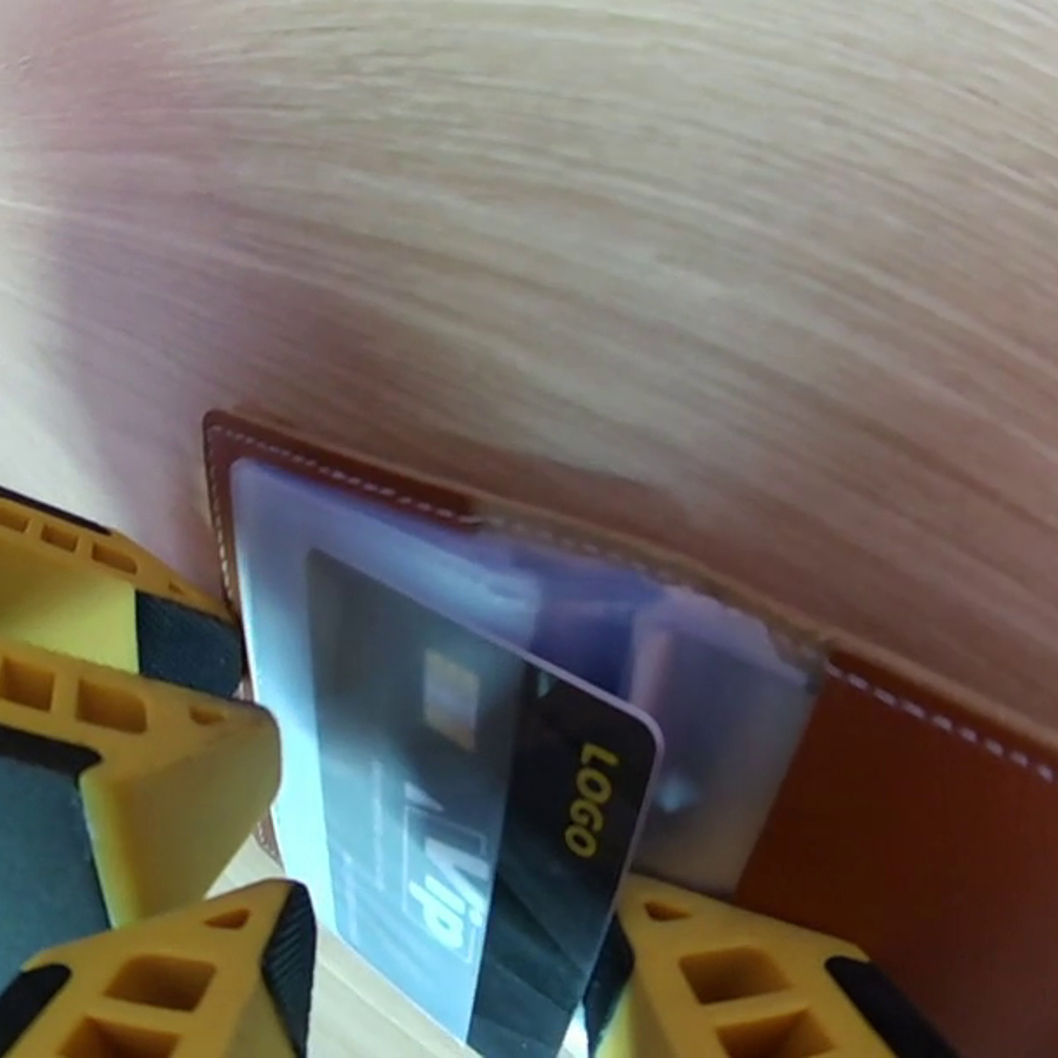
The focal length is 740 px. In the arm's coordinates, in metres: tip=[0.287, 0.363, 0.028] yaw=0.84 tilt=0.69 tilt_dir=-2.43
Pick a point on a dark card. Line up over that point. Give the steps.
Dark card: at (482, 818)
Spot straight below the gripper: (470, 894)
Gap right in the image ≈ 0.000 m
Gap up in the image ≈ 0.015 m
Image right, in the arm's axes = (cos(yaw), sin(yaw)) = (cos(0.84), sin(0.84)) = (0.667, 0.745)
Image up, in the arm's axes = (-sin(yaw), cos(yaw)) = (-0.745, 0.667)
Move = gap right × image right + gap up × image up = 0.000 × (0.667, 0.745) + 0.015 × (-0.745, 0.667) = (-0.011, 0.010) m
Goal = tip + move = (0.287, 0.363) + (-0.011, 0.010) = (0.276, 0.373) m
Distance to move = √((-0.011)² + 0.010²) = 0.015 m
Already lined up (within 0.02 m)? 0.015 < 0.02, so yes
